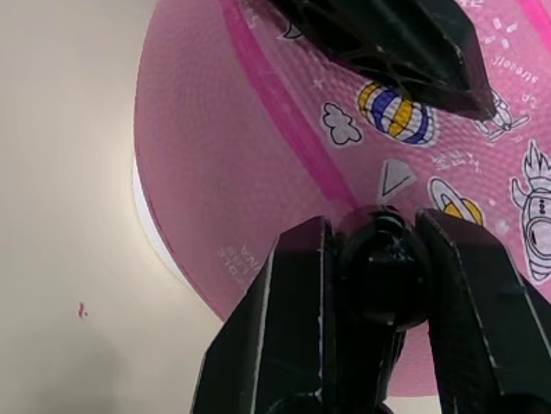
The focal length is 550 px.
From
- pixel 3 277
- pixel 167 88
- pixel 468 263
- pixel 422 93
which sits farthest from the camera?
pixel 3 277

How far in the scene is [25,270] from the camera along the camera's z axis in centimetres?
20.0

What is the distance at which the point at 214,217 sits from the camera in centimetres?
12.6

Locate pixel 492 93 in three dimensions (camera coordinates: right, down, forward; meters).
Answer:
(0.042, -0.022, 0.102)

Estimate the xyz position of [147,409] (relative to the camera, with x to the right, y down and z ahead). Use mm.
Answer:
(-48, 75, 205)

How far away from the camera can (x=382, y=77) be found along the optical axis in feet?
0.35

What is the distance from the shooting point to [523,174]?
0.369 feet

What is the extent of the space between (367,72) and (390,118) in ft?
0.04

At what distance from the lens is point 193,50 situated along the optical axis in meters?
0.13

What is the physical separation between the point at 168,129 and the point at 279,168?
1.32 inches

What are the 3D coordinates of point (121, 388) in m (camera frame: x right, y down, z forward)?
(-0.057, 0.067, 0.203)

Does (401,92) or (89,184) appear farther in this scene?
(89,184)

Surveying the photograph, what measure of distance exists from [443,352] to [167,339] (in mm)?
154

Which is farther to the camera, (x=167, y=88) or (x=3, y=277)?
(x=3, y=277)

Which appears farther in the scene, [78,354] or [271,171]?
[78,354]

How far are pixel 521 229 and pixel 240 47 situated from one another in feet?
0.24

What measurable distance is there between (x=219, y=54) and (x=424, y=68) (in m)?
0.05

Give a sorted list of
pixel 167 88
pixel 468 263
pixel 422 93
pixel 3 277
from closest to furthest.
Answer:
pixel 468 263, pixel 422 93, pixel 167 88, pixel 3 277

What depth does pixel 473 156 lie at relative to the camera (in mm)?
110

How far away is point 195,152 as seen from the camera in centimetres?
12.7

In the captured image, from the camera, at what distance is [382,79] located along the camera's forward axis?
4.17 inches

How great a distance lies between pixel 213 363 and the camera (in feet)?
0.22
